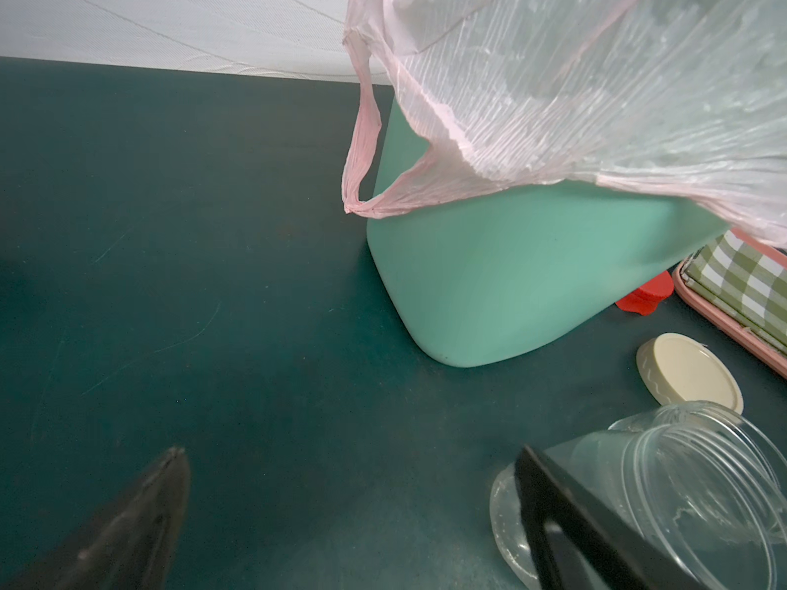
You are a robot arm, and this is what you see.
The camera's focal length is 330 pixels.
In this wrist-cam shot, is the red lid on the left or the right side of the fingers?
Right.

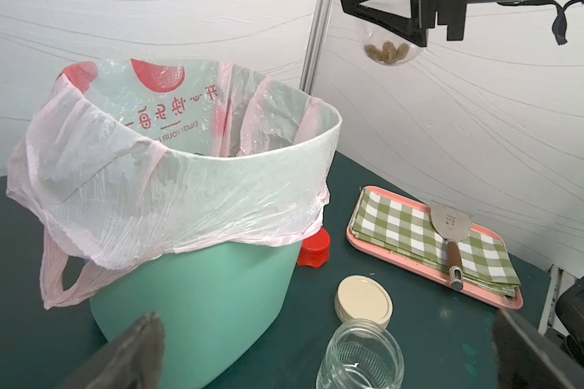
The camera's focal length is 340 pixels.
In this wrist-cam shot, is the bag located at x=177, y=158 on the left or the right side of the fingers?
Left.

